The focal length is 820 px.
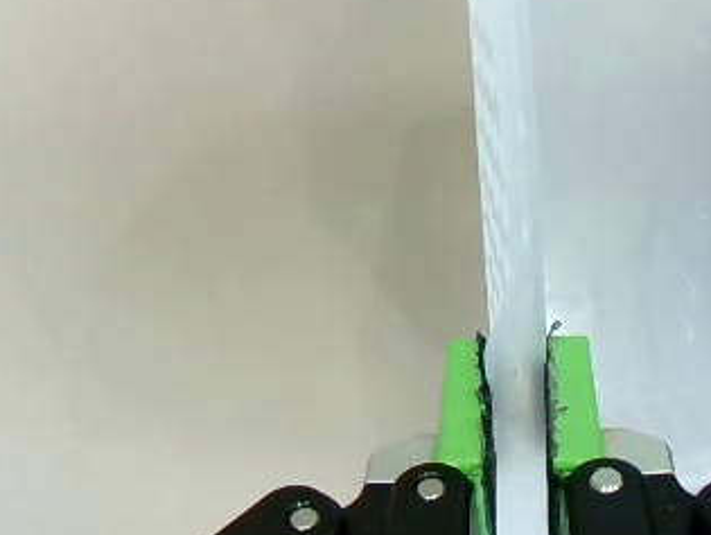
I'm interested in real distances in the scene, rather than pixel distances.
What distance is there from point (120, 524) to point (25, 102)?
20.1 centimetres

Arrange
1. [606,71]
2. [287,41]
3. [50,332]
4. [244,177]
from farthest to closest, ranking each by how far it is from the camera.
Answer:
[50,332] > [244,177] > [287,41] > [606,71]

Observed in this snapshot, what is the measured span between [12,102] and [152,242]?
72 millimetres

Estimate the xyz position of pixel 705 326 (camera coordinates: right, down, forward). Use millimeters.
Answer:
(105, 20, 233)

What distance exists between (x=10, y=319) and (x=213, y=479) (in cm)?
10.8

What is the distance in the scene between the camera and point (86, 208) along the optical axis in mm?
289

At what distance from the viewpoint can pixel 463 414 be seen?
5.41 inches

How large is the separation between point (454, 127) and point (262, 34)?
0.222ft

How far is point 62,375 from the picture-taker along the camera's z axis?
0.328 m

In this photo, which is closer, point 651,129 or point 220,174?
point 651,129

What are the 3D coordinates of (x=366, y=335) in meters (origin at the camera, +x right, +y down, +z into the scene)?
(0.004, 0.025, 0.297)

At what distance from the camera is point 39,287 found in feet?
1.015

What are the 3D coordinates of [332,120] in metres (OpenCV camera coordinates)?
(-0.008, -0.047, 0.260)

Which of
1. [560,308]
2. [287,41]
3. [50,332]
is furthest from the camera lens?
[50,332]

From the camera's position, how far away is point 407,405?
1.015 ft

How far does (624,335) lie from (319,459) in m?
0.147

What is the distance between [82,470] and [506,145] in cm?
28.0

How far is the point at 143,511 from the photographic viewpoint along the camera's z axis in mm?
360

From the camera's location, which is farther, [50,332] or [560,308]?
[50,332]

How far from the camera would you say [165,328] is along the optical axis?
0.308 meters

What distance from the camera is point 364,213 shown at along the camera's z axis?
274mm

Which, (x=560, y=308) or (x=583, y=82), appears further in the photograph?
(x=560, y=308)

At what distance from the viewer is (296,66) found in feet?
0.830
